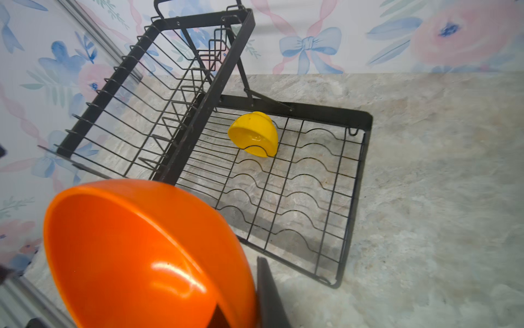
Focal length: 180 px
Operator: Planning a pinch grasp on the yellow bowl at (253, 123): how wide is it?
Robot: about 9.4 cm
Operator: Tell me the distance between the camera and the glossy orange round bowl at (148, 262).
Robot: about 11.9 cm
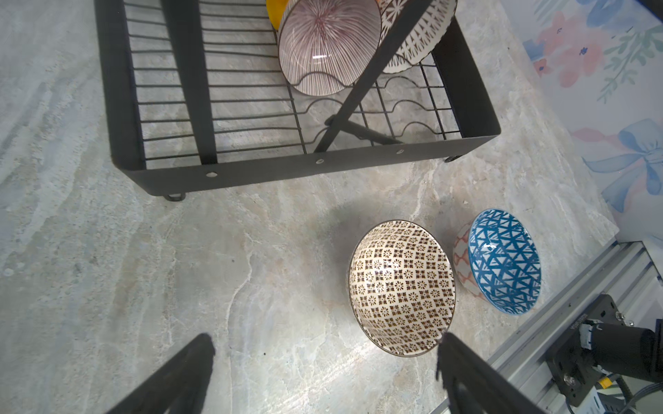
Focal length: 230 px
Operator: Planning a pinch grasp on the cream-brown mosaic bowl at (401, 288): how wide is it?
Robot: about 11.0 cm
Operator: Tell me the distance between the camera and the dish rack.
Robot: about 26.2 cm
